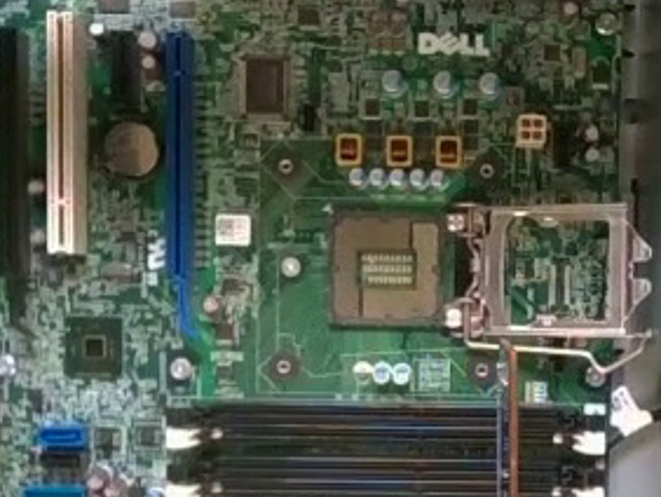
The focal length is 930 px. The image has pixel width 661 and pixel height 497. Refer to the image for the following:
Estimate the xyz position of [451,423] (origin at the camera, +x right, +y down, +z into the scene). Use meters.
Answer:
(0.045, 0.066, 0.342)

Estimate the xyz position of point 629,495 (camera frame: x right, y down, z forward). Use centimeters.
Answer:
(11.8, 9.8, 34.9)

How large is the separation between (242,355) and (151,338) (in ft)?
0.115

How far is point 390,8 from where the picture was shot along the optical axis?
35.4cm

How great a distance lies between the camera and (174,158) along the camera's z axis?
0.352 metres

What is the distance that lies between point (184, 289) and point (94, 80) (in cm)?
8.4

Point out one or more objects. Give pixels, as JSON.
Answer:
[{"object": "ram", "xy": [507, 484]}]

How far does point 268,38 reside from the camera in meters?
0.359

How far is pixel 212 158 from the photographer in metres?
0.360

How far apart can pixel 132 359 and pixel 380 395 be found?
9.5cm

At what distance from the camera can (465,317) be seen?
34.4cm

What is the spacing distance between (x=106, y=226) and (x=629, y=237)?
193mm

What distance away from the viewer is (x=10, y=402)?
1.197 feet

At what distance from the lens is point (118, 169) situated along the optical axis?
1.166ft

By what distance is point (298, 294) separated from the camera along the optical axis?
0.355 metres
